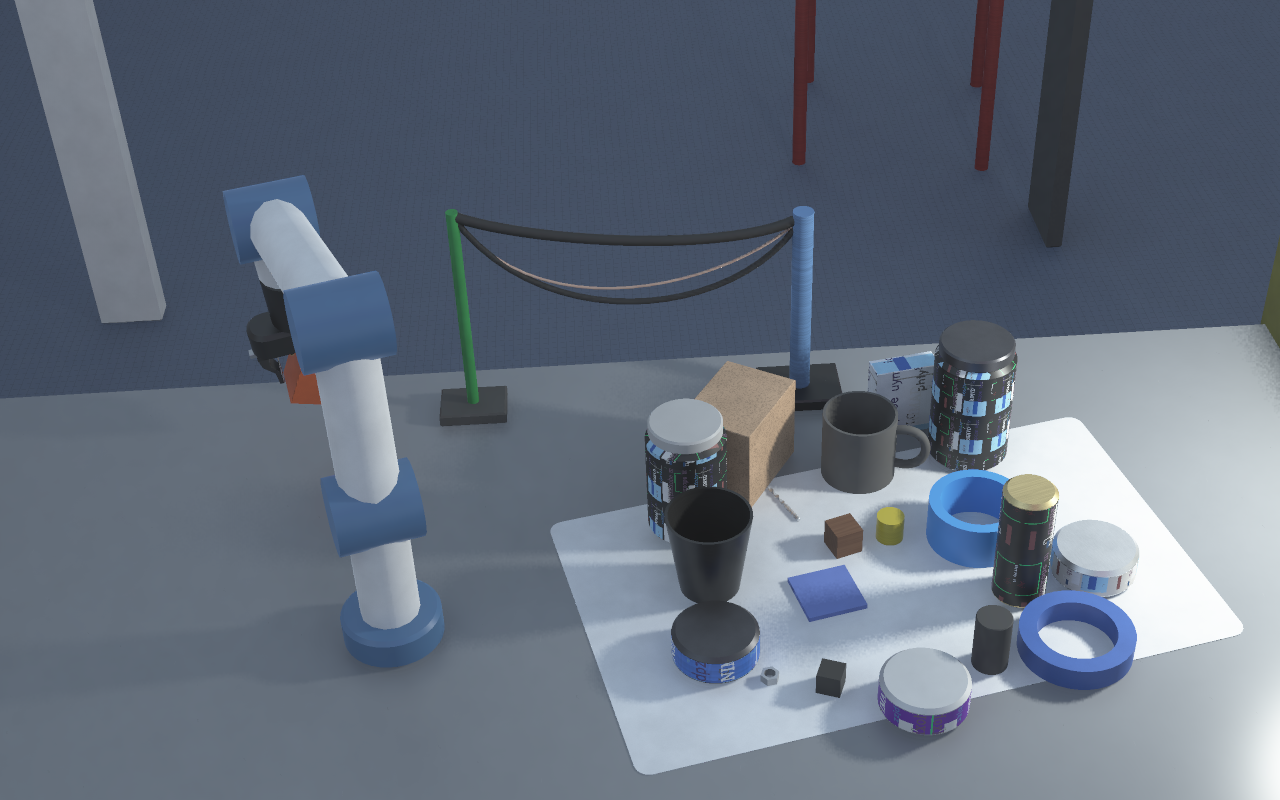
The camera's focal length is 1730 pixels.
d(the can near (x=715, y=642), the mug near (x=868, y=453)) (feet)	1
lens-to-can near (x=715, y=642) distance (feet)	5
the mug near (x=868, y=453) camera distance (feet)	6
distance camera to the cylinder near (x=890, y=526) (feet)	6
the spot at (x=931, y=496) depth value (feet)	6
